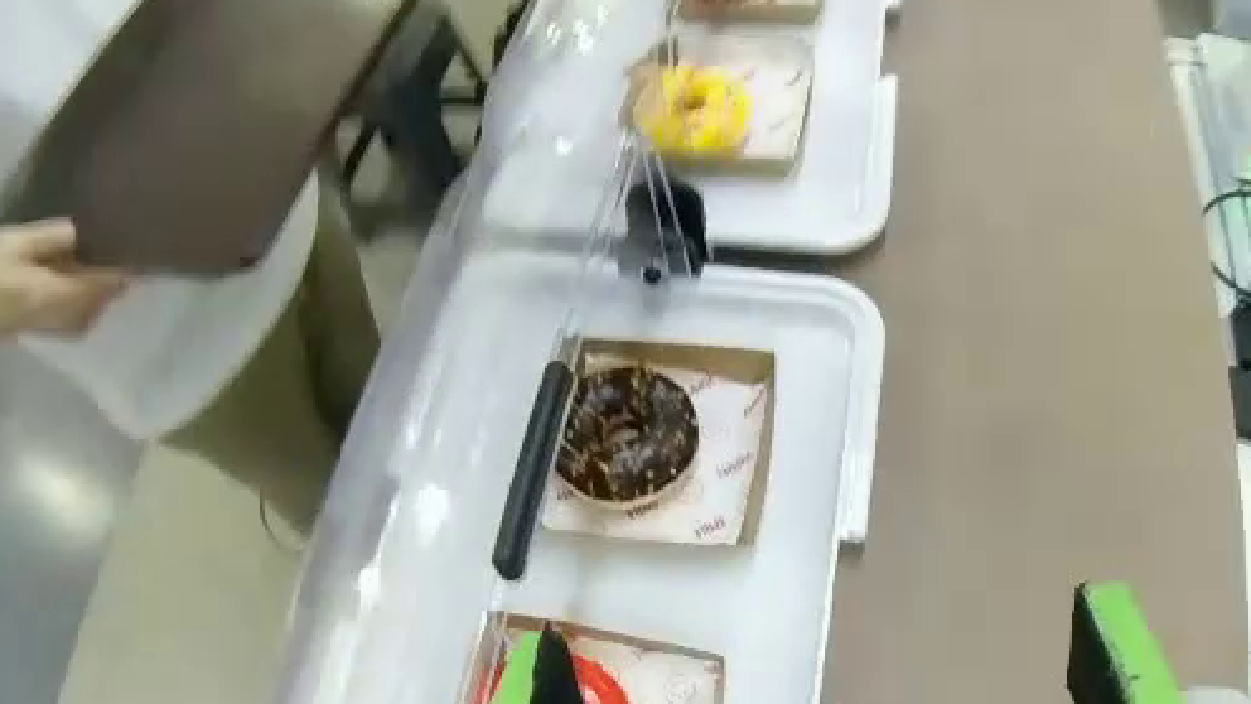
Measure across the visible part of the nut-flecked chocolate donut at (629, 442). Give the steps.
Actual size ≈ 8.9 cm
Edges: (613, 503), (649, 369)
Apparent size = sqrt((649 - 613)^2 + (503 - 369)^2) = 139 px
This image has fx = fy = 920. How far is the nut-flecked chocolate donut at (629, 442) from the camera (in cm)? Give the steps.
Depth = focal length * actual size / apparent size = 920 * 8.9 / 139 = 58.9 cm
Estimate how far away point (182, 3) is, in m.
0.557
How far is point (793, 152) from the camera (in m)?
0.675
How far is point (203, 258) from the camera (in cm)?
44.6
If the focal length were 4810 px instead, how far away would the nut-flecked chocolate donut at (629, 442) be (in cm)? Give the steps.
Depth = focal length * actual size / apparent size = 4810 * 8.9 / 139 = 308.0 cm
